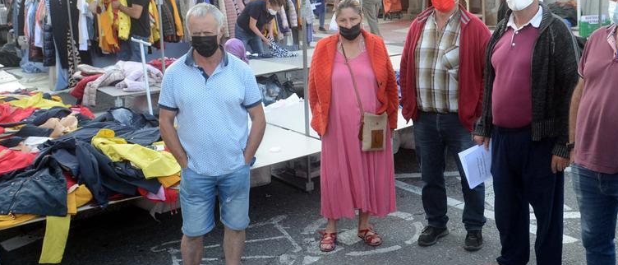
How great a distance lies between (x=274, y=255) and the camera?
17.2 feet

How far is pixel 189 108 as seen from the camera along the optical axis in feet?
13.9

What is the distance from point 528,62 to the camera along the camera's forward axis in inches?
157

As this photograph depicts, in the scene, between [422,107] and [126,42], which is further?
[126,42]

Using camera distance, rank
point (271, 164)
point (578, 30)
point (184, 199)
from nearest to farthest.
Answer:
point (184, 199) < point (271, 164) < point (578, 30)

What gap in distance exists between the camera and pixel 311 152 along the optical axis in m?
6.18

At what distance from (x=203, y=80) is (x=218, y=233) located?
178cm

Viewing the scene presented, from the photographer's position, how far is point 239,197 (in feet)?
14.6

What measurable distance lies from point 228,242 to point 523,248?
1.69 m

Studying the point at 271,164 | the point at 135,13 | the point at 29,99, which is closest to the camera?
the point at 271,164

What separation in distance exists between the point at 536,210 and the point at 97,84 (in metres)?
6.26

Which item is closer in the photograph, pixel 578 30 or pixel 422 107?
pixel 422 107

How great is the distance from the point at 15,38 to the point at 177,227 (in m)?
8.46

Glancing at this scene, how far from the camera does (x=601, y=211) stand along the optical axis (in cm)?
358

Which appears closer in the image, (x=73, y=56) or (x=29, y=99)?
(x=29, y=99)

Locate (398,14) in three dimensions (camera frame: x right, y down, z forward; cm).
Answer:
(231, -303, 2009)

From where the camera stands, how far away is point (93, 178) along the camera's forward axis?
4.91 metres

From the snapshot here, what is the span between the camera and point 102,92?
30.0 feet

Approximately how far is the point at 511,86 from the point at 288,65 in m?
6.21

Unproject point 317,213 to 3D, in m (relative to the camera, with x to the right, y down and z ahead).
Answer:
(0.07, 0.62, 6.05)

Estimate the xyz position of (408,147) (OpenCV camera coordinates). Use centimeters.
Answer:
(92, 14, 724)

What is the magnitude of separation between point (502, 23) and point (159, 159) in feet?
7.80

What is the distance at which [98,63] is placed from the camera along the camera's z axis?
1149 cm
